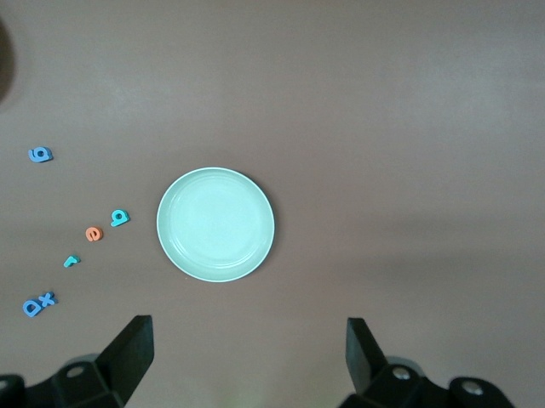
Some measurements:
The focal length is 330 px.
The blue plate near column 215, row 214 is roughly 19.7 cm across.
